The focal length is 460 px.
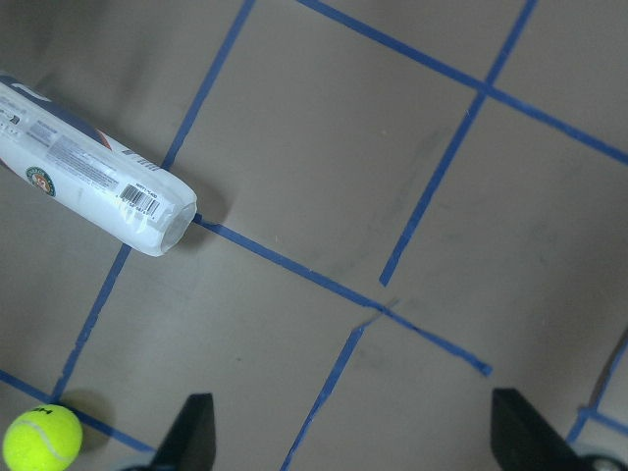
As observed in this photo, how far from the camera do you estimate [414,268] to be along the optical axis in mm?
483

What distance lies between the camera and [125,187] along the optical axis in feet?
1.36

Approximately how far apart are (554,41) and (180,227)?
0.42 m

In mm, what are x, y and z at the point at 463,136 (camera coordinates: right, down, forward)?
(153, -103, 469)

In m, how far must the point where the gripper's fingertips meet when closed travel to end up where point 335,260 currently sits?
0.33

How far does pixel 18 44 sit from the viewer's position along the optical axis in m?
0.47

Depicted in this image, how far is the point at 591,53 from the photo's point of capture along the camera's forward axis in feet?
1.50

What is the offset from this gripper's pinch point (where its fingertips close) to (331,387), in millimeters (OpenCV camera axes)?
(5, 106, 337)

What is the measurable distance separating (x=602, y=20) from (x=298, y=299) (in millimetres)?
420

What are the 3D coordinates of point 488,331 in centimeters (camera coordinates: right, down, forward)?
(18.5, 10.0, 48.7)

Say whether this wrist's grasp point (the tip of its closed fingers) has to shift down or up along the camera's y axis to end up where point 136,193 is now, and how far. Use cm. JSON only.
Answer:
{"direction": "up", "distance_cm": 9.7}

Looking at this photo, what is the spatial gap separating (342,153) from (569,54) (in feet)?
0.81

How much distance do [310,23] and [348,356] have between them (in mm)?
351

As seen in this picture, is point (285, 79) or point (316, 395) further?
point (316, 395)

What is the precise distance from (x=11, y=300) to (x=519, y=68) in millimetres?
595

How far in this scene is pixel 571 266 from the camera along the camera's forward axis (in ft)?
1.56

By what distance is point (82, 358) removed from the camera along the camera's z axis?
1.650 ft

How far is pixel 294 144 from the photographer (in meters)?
0.47

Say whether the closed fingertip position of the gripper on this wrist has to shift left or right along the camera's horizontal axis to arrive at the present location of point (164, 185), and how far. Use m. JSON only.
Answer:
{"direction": "left", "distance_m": 0.151}

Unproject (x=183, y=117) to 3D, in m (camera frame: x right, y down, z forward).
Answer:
(-0.138, -0.126, 0.477)

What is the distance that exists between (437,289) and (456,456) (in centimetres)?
18.9

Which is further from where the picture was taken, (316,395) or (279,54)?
(316,395)

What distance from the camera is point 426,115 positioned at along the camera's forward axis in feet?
1.53

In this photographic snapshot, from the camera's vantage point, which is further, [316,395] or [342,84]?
[316,395]

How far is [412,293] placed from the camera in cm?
48.6
